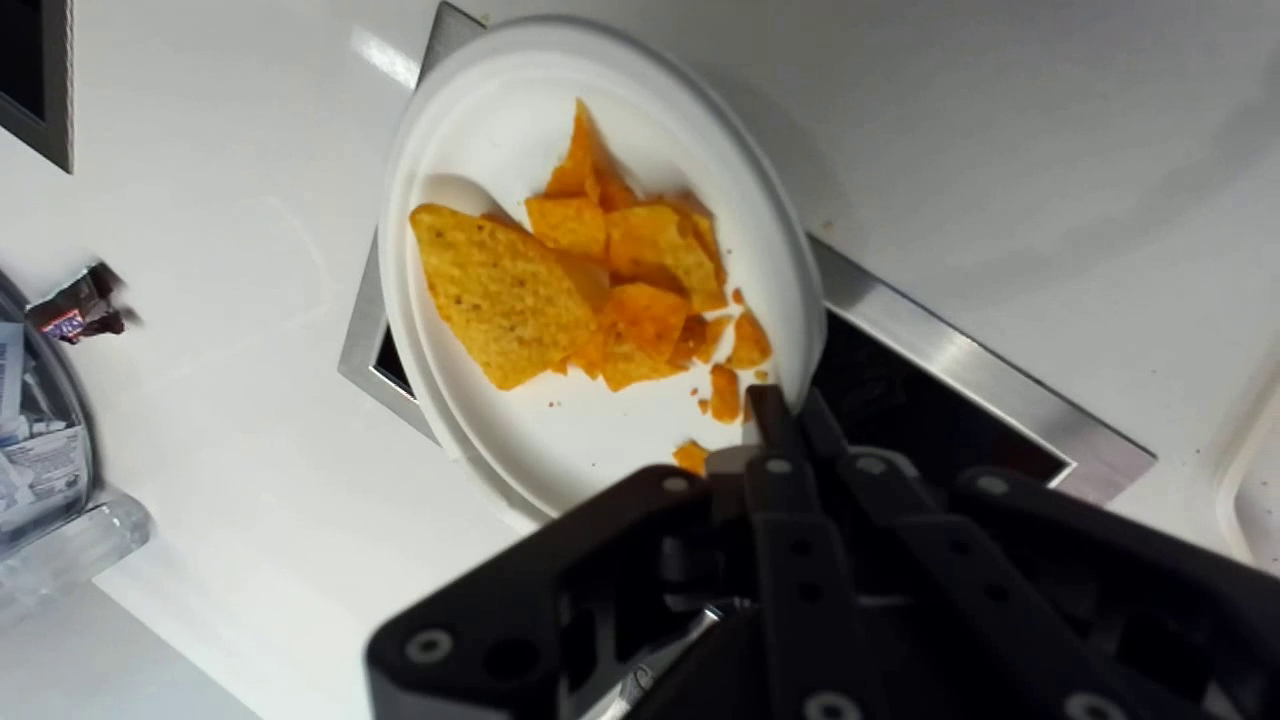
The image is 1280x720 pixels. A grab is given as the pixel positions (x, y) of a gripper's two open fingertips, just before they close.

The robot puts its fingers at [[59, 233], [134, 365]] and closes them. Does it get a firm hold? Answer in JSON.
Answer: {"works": true}

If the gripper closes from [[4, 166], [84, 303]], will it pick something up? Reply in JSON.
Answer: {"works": false, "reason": "finger_hits_object"}

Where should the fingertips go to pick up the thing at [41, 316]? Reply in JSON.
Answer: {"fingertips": [[62, 269], [119, 348]]}

